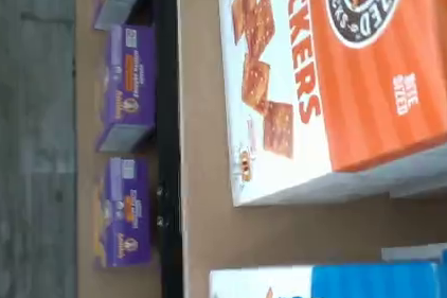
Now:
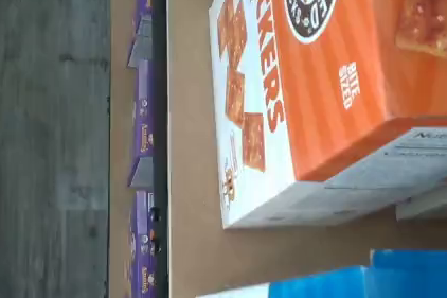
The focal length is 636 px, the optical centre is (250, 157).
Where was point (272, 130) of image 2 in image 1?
[304, 122]
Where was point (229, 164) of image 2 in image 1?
[244, 147]
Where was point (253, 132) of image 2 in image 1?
[279, 120]
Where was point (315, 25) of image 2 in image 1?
[365, 33]
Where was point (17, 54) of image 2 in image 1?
out of view
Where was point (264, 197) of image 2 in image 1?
[290, 183]
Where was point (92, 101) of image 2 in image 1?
[56, 62]
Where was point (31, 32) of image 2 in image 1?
out of view
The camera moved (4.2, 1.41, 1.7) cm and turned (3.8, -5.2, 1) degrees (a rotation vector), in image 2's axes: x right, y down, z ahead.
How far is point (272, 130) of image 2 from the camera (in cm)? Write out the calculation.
Same point in image 1: (304, 122)
Lens distortion: small
Corrected for the turn = (304, 122) rotated by (-3.8, 5.2, -1) degrees = (362, 163)
Disparity in x = 362 - 272 = 90 px
Pixels from centre = 362 - 250 = 112 px
Depth = (focal length * move right - pixels from centre * move ahead) / disparity = (636 * 4.2 - 112 * 1.7) / 90 = (2671.2 - 190.4) / 90 = 2480.8 / 90 = 27.6 cm
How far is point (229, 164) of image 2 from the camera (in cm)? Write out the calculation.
Same point in image 1: (244, 147)
Lens distortion: small
Corrected for the turn = (244, 147) rotated by (-3.8, 5.2, -1) degrees = (302, 189)
Disparity in x = 302 - 229 = 73 px
Pixels from centre = 302 - 250 = 52 px
Depth = (focal length * move right - pixels from centre * move ahead) / disparity = (636 * 4.2 - 52 * 1.7) / 73 = (2671.2 - 88.4) / 73 = 2582.8 / 73 = 35.4 cm
